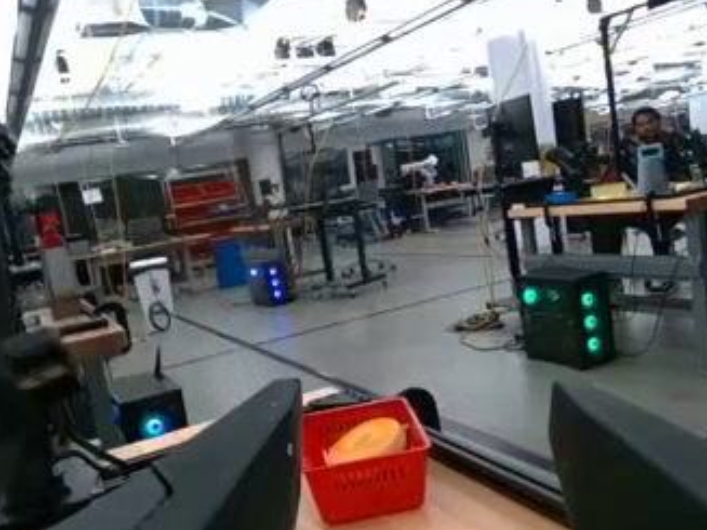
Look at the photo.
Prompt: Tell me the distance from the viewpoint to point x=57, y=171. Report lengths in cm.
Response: Estimated at 516.1 centimetres.

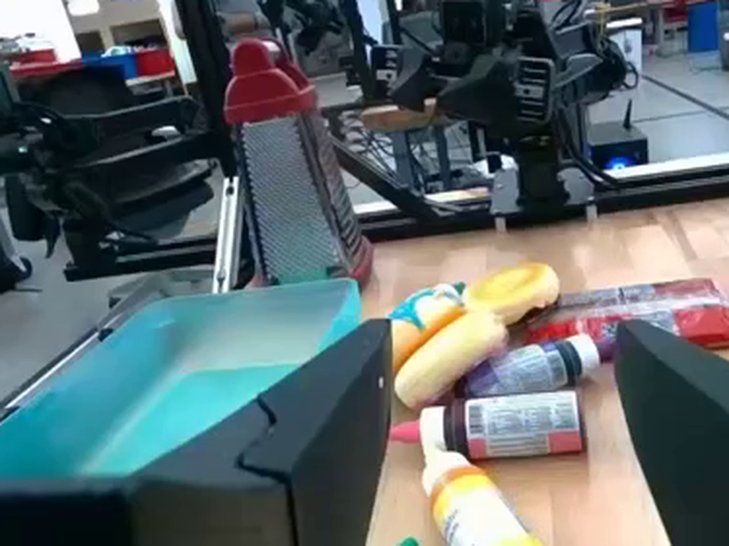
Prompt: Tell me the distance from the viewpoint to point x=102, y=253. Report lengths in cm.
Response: Estimated at 89.9 centimetres.

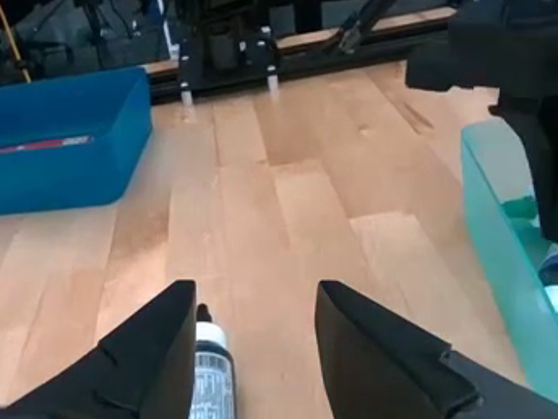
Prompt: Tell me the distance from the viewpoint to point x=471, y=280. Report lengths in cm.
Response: Estimated at 34.8 centimetres.

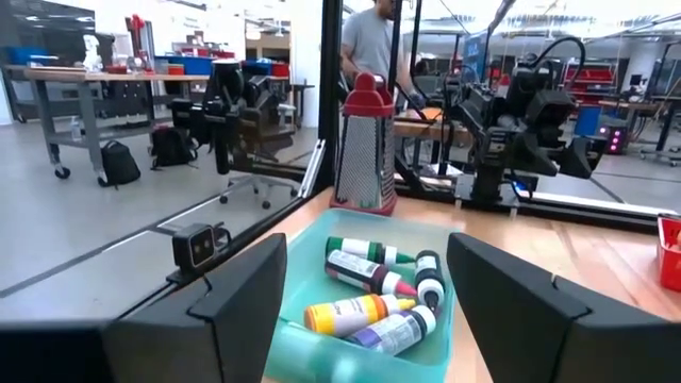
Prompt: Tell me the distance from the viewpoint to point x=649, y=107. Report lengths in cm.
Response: Estimated at 465.3 centimetres.

